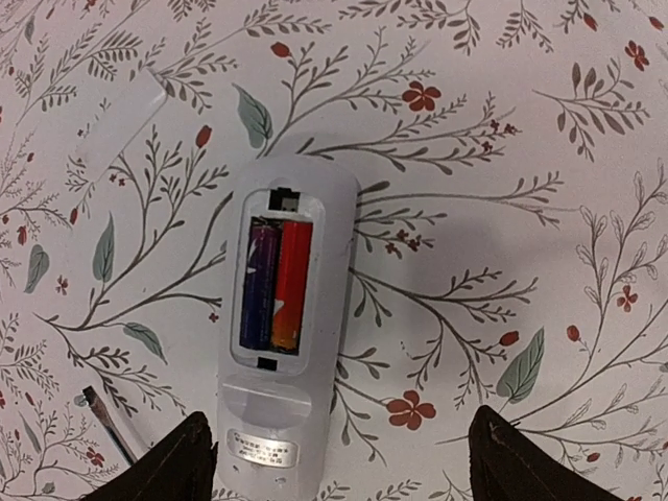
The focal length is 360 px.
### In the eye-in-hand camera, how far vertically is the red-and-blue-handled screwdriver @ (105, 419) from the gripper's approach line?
0.044 metres down

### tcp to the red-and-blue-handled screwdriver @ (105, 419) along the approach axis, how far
approx. 0.025 metres

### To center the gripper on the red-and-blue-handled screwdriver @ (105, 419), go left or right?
left

